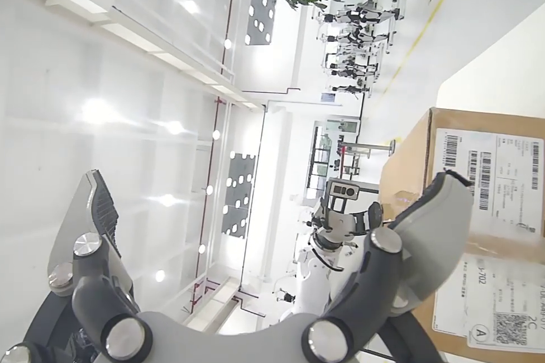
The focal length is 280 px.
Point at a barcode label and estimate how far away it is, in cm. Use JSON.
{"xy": [484, 197], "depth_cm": 25.2}
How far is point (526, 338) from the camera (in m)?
0.219
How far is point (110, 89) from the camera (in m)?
4.109
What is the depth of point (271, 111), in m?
6.094
